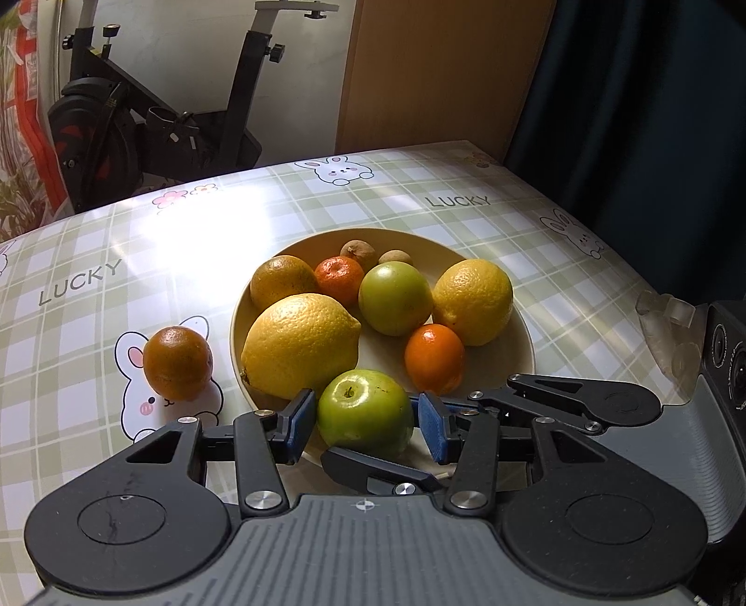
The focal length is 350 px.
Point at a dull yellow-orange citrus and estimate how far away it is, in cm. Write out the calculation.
Pixel: (282, 282)
Endpoints: (249, 290), (312, 269)
Size in pixels = sqrt((312 - 249)^2 + (290 - 269)^2) = 66 px
Actual size: about 4.2 cm
Distance = focal length * actual size / size in pixels = 350 * 4.2 / 66 = 22.3 cm
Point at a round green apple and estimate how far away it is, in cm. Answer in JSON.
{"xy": [365, 413], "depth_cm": 14.3}
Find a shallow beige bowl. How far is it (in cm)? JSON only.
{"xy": [520, 327], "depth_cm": 22.7}
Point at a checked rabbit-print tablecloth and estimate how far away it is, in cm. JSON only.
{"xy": [93, 280], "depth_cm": 23.2}
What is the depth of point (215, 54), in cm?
84.8
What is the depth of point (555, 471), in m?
0.06
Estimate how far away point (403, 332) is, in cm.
21.5
